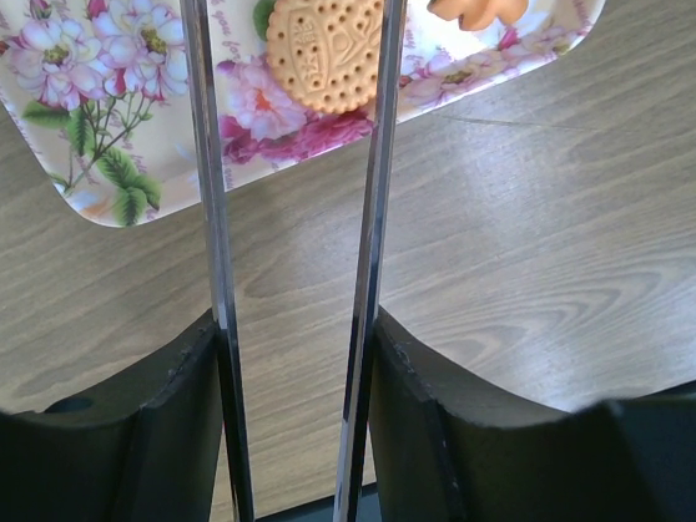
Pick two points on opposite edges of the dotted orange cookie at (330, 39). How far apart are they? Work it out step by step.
Real span ≈ 4.0 cm
Edges: (267, 35), (379, 43)
Span in the image = √((379 - 267)² + (43 - 35)²) = 112 px
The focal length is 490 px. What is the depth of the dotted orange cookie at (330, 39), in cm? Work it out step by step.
Depth = focal length · real span / span in the image = 490 · 4.0 / 112 = 17.5 cm
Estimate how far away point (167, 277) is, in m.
0.224
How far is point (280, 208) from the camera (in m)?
0.212
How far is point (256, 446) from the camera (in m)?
0.268
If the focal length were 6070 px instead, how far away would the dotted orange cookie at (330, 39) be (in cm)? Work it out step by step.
Depth = focal length · real span / span in the image = 6070 · 4.0 / 112 = 216.8 cm
